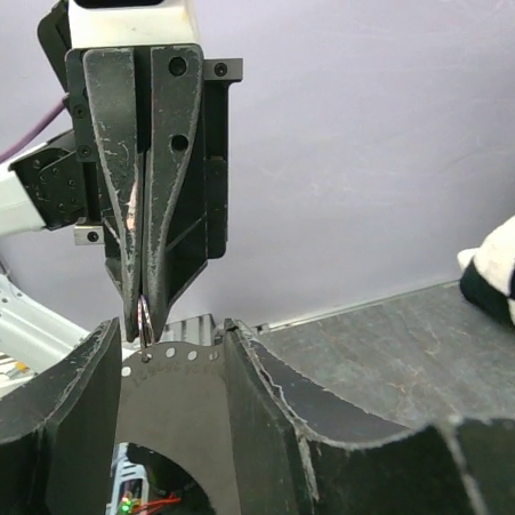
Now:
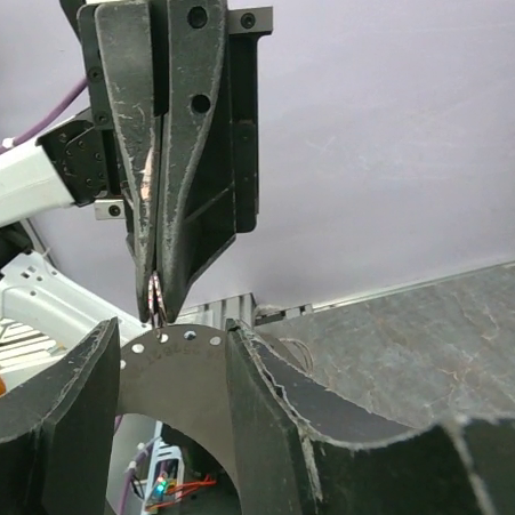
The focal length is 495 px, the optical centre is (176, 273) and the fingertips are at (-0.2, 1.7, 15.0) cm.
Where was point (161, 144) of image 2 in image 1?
[144, 179]
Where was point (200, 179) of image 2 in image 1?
[179, 211]
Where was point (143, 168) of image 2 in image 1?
[128, 200]
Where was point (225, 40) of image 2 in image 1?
[201, 87]
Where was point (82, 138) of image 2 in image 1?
[56, 165]
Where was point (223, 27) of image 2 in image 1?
[200, 76]
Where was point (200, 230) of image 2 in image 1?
[175, 256]
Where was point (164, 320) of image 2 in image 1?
[151, 339]
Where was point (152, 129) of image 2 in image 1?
[136, 165]
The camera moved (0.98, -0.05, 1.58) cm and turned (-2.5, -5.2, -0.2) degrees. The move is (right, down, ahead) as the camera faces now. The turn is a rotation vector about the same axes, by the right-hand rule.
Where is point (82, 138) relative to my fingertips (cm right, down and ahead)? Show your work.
Match in image 1: (56, 165)
Lens distortion: small
With the camera's turn undone = (56, 165) rotated by (2.5, 5.2, 0.2) degrees = (102, 144)
Parallax in x = 102 - 82 = 20 px
Pixels from centre = 102 - 176 = -74 px
Depth = (focal length * move right - pixels from centre * move ahead) / parallax = (495 * 0.98 - (-74) * 1.58) / 20 = (485.1 - (-116.92)) / 20 = 602.02 / 20 = 30.1 cm
Right of the camera = (x - centre x) * depth / focal length = (82 - 176) * 30.1 / 495 = -5.7 cm
Down from the camera = (y - centre y) * depth / focal length = (138 - 273) * 30.1 / 495 = -8.2 cm
From the fingertips = (right, down, depth) - fingertips = (-5.7, -8.2, 30.1) - (-0.2, 1.7, 15.0) = (-5.5, -9.9, 15.1) cm
Between the fingers? no
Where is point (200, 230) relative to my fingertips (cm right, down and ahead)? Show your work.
Match in image 1: (175, 256)
Lens distortion: small
With the camera's turn undone = (175, 256) rotated by (2.5, 5.2, 0.2) degrees = (220, 234)
Parallax in x = 220 - 200 = 20 px
Pixels from centre = 220 - 176 = 44 px
Depth = (focal length * move right - pixels from centre * move ahead) / parallax = (495 * 0.98 - 44 * 1.58) / 20 = (485.1 - 69.52) / 20 = 415.58 / 20 = 20.8 cm
Right of the camera = (x - centre x) * depth / focal length = (200 - 176) * 20.8 / 495 = 1.0 cm
Down from the camera = (y - centre y) * depth / focal length = (230 - 273) * 20.8 / 495 = -1.8 cm
From the fingertips = (right, down, depth) - fingertips = (1.0, -1.8, 20.8) - (-0.2, 1.7, 15.0) = (1.2, -3.5, 5.8) cm
Between the fingers? no
